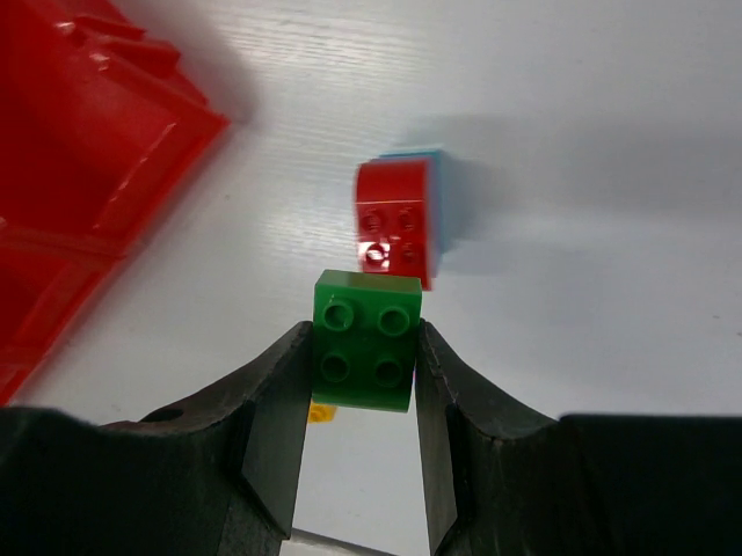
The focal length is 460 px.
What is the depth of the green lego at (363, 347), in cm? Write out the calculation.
Physical span: about 4.3 cm
Endpoints: (358, 407), (370, 273)
Apparent span = sqrt((370 - 358)^2 + (407 - 273)^2) = 135 px
Depth = focal length * physical span / apparent span = 460 * 4.3 / 135 = 14.7 cm
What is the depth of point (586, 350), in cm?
28.4
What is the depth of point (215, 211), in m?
0.299
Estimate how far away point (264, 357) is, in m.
0.111
